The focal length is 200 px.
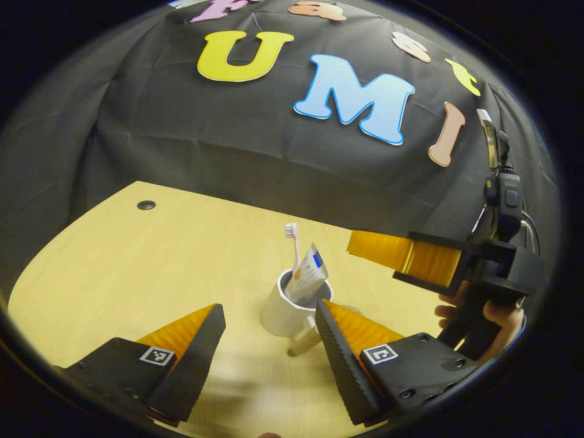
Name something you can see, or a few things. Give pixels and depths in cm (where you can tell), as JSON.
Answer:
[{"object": "toothpaste tube", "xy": [307, 275], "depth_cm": 21.1}, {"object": "white cup", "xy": [280, 310], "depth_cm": 23.4}, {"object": "wooden desktop", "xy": [137, 267], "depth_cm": 27.1}, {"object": "toothbrush", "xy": [295, 244]}]

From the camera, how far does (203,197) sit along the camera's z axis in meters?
0.613

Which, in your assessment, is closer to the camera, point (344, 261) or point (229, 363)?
point (229, 363)

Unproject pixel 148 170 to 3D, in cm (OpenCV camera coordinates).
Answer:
(-55.9, -22.7, 59.7)

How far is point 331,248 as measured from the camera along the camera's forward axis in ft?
1.868

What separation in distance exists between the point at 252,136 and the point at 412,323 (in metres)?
0.783

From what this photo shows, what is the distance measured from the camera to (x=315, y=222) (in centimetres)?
69.5

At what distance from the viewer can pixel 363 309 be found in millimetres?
371

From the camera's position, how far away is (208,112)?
523 mm

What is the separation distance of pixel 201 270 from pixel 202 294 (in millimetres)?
64

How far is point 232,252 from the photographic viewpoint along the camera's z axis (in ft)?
1.350

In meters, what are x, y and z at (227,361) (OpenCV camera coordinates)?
(-0.083, 0.225, 0.191)

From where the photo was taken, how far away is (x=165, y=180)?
627mm

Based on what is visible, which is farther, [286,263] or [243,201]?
[243,201]

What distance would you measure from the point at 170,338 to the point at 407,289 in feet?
2.038

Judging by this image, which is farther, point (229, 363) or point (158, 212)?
point (158, 212)

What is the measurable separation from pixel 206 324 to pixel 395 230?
32.86 inches

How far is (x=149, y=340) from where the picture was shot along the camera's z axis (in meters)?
0.063
